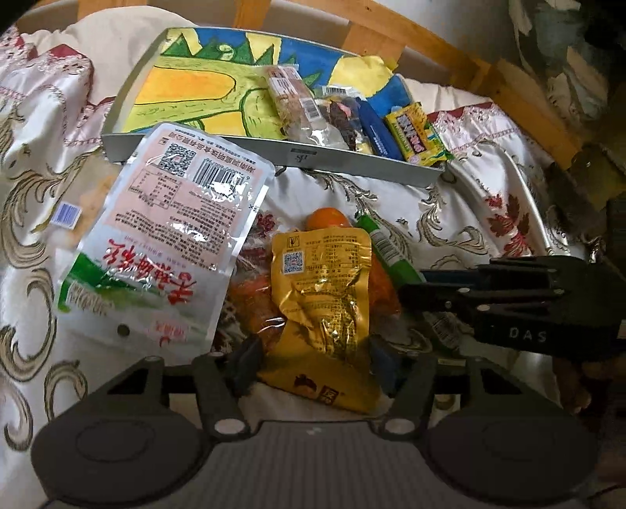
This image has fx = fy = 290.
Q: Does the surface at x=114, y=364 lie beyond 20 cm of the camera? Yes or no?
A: No
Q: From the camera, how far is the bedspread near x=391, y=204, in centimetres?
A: 28.0 cm
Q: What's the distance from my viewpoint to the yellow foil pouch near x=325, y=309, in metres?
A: 0.151 m
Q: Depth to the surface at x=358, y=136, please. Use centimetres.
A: 30.8 cm
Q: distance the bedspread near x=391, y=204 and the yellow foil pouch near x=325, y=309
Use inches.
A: 6.8 in
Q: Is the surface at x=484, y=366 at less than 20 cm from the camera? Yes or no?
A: Yes
